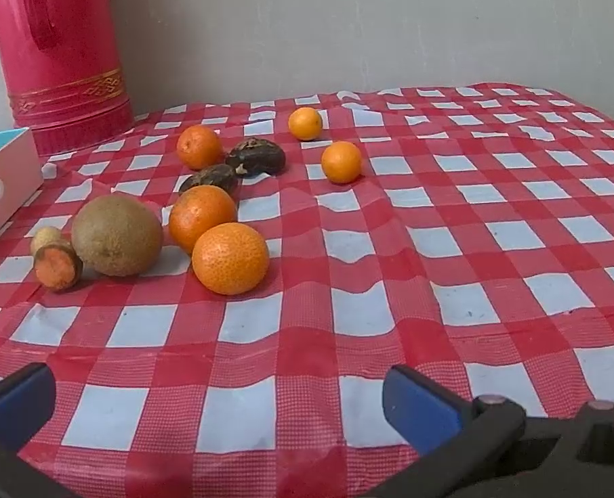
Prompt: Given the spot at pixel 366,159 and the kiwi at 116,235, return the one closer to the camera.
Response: the kiwi at 116,235

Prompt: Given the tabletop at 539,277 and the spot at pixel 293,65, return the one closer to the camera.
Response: the tabletop at 539,277

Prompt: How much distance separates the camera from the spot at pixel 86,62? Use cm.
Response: 49.2 cm

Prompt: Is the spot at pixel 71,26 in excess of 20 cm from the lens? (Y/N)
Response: Y

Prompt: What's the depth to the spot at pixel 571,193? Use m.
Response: 0.345 m

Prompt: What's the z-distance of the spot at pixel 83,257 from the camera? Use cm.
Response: 26.0 cm

